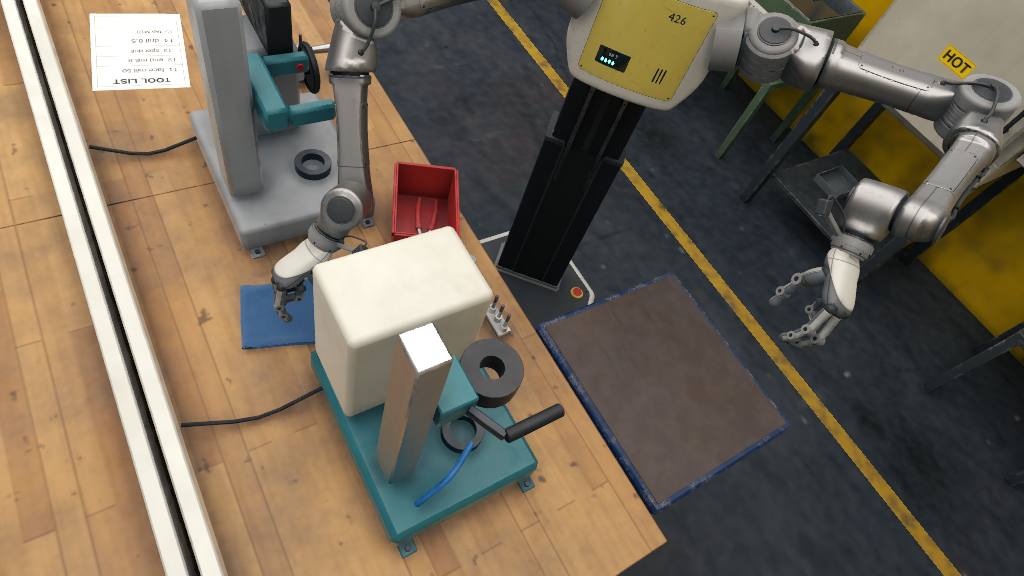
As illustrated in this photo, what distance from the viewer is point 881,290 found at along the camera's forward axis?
10.085 ft

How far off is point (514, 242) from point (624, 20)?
0.993m

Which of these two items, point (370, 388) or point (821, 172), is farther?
point (821, 172)

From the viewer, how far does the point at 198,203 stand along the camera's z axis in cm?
137.3

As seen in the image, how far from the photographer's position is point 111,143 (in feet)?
4.612

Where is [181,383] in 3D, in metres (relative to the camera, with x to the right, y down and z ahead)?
(-0.611, 0.177, 1.148)

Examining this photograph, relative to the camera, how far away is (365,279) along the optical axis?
3.172 feet

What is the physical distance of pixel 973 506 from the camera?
249.0 centimetres

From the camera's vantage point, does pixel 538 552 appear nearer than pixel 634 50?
Yes

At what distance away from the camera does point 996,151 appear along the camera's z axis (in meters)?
1.052

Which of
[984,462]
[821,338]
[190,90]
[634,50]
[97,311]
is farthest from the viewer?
[984,462]

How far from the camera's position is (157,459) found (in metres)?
1.028

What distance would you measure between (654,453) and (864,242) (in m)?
0.637

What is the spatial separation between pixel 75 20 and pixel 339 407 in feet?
4.230

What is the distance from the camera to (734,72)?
3.627 metres

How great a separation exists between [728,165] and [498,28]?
1.498 m

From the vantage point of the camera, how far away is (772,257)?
3.018 m

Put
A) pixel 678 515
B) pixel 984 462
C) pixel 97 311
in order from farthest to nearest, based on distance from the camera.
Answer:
pixel 984 462 → pixel 678 515 → pixel 97 311

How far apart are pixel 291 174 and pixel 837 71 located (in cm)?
113.9

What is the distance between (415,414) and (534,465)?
0.404 metres

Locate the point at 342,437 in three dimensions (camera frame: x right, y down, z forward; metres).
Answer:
(-0.318, 0.280, 1.164)

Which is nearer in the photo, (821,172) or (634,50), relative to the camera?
(634,50)

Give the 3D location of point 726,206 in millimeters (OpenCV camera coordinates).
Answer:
(1087, -413, 3146)
